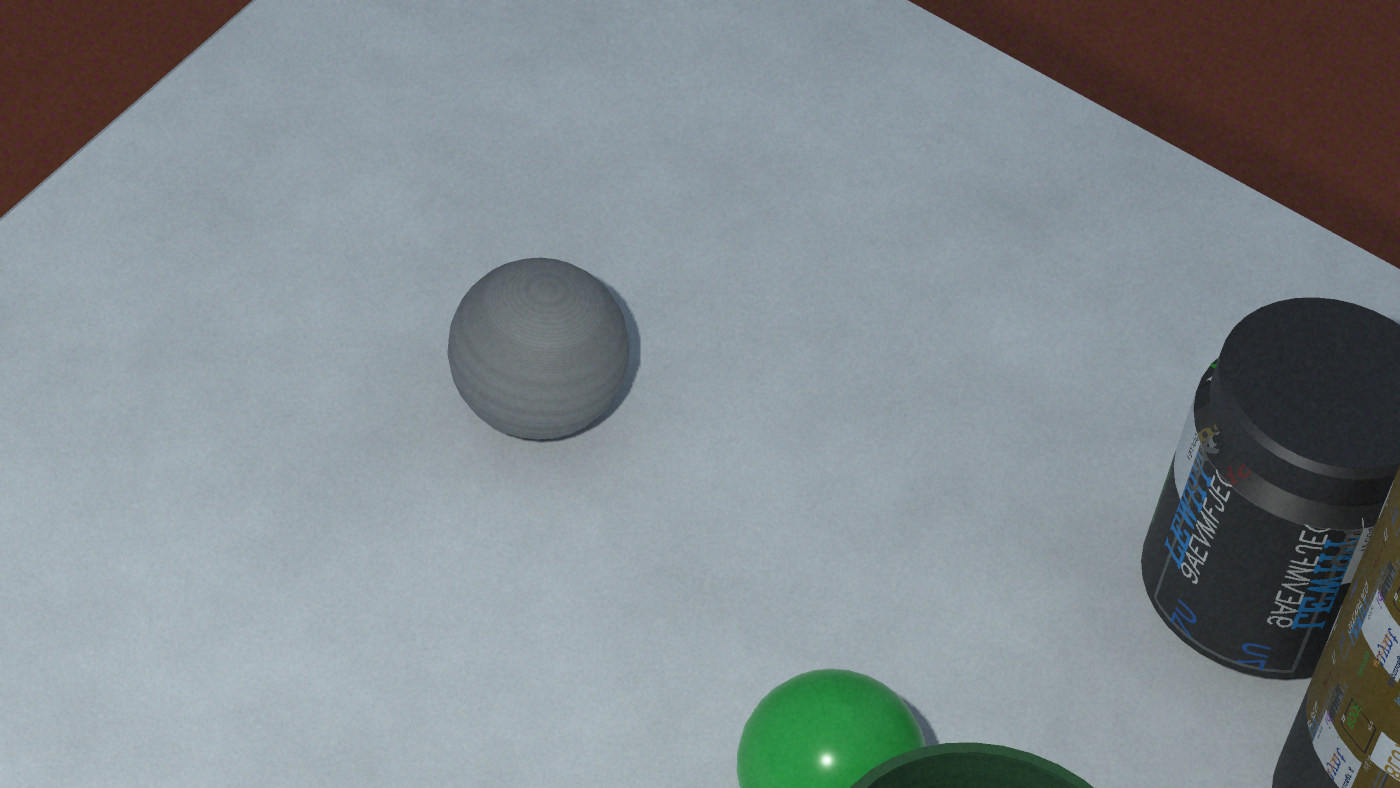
Prompt: How far apart, point to point, are the ball seen at 538,348 and the jar seen at 1277,485?
Response: approx. 20.9 centimetres

Prompt: So how far is the surface at 1301,557 from the surface at 841,457?
Response: approx. 14.9 centimetres

Prompt: In this picture, how far from the camera is the jar seen at 1277,485?
Response: approx. 105.3 centimetres

Prompt: Tell me the distance between the surface at 1221,606 and the surface at 939,787.
Response: approx. 13.0 centimetres

Prompt: how much further is the surface at 991,6 than the ball seen at 538,348 from the cam
Response: approx. 108.9 centimetres

Prompt: Please compute the straight-line distance between the surface at 1255,352 and the surface at 991,6.
Response: approx. 114.0 centimetres

